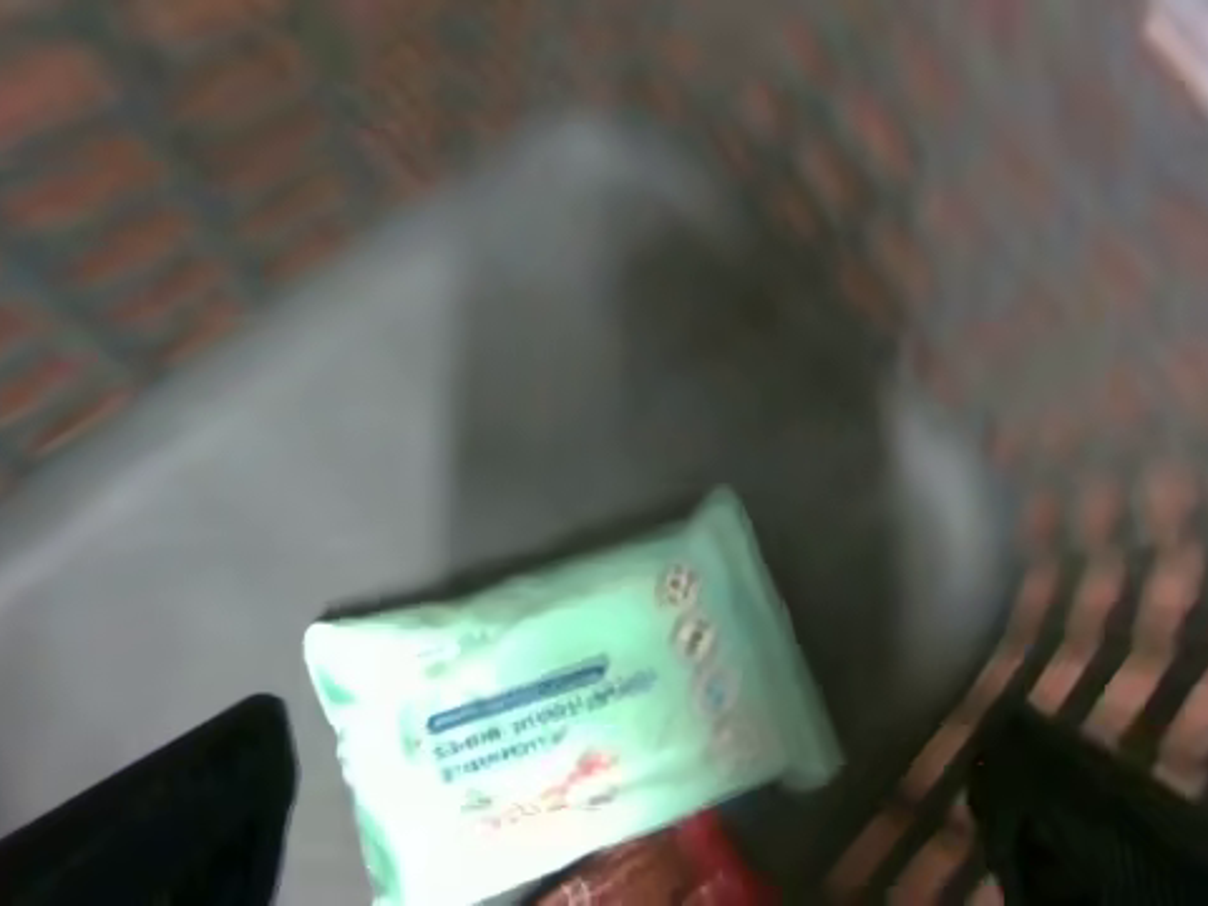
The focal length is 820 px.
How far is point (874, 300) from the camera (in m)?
0.264
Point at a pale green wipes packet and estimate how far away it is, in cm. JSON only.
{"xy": [562, 705], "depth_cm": 21.6}
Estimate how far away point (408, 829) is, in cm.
20.4
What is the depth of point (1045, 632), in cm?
24.7
